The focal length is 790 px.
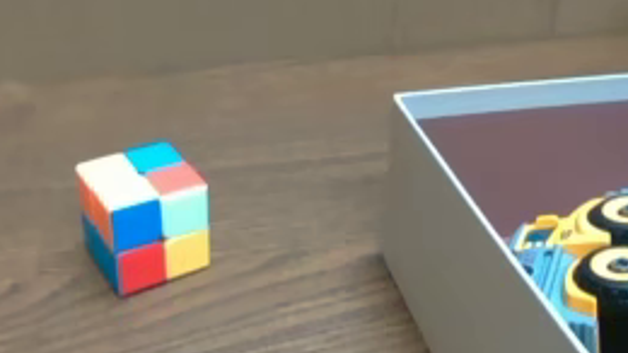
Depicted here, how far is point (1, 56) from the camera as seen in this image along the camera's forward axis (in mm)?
571

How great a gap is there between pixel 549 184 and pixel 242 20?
28.8 centimetres

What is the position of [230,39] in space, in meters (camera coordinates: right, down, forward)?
(-0.066, -0.107, 0.609)

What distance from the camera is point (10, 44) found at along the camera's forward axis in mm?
568

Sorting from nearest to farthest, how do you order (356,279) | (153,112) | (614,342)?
(614,342)
(356,279)
(153,112)

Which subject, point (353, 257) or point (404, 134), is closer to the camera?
point (404, 134)

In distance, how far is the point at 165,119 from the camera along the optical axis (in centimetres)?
53.7

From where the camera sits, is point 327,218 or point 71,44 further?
point 71,44

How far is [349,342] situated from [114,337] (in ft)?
0.347

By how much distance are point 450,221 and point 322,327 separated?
8.9cm

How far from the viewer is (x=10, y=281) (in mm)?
384

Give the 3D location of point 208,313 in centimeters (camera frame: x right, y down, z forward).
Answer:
(-5.0, 6.4, 37.1)

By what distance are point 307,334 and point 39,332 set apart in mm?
123

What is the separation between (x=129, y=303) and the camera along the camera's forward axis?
37.4 centimetres

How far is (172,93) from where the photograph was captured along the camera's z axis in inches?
22.50

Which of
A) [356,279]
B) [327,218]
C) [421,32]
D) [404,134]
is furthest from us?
[421,32]

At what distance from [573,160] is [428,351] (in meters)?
0.131

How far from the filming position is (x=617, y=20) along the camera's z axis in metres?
0.688

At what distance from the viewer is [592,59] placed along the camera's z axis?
0.644 meters

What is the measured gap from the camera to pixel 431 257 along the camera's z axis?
34.0cm

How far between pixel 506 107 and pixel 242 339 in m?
0.166

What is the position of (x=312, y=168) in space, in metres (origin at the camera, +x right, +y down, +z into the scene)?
(-0.002, -0.006, 0.488)

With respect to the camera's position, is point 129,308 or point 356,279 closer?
point 129,308
